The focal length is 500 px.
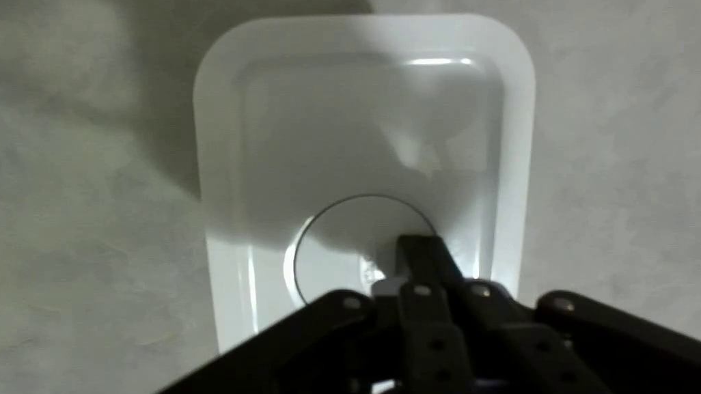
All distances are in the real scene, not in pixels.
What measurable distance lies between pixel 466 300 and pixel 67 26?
0.278 metres

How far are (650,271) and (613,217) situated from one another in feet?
0.189

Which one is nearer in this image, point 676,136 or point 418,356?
point 418,356

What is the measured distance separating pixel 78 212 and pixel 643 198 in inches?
15.10

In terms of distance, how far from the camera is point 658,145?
34.9 centimetres

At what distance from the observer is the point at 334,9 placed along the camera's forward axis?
0.300 metres

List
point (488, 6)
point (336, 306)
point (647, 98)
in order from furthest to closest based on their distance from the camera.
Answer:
point (647, 98), point (488, 6), point (336, 306)

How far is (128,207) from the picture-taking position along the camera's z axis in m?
0.319

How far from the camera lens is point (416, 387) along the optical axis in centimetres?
8.4

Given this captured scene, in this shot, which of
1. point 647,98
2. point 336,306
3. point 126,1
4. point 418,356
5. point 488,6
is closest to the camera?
point 418,356

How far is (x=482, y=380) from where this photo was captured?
0.100 meters

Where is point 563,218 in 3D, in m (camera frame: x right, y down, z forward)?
(0.150, 0.015, 0.357)

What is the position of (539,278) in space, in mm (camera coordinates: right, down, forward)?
(138, 60, 370)

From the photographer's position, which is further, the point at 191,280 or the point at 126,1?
the point at 191,280

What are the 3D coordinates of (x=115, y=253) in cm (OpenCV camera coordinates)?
(-15.6, 3.8, 32.8)

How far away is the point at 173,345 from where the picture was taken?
13.88 inches

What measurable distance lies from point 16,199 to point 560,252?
368mm

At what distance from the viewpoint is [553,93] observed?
33.0 centimetres

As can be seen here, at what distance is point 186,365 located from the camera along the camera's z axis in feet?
1.176

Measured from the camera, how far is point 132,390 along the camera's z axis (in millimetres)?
360

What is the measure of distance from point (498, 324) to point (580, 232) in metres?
0.285

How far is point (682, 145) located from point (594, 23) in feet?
0.358

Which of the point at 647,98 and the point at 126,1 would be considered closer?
the point at 126,1
